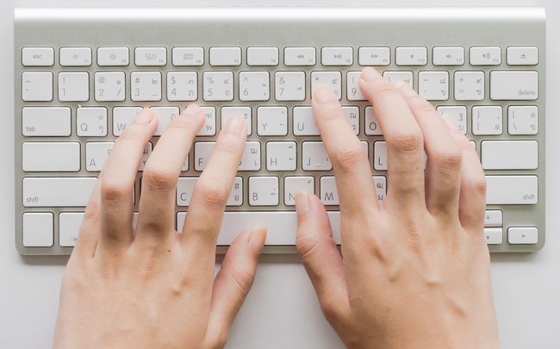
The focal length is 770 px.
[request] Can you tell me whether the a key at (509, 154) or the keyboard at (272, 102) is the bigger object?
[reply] the keyboard
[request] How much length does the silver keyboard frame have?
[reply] 28.4 cm
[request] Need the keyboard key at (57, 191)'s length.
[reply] 3.8 cm
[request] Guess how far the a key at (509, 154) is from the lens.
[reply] 41.4 cm
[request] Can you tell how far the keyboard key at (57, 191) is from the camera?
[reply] 41.3 cm
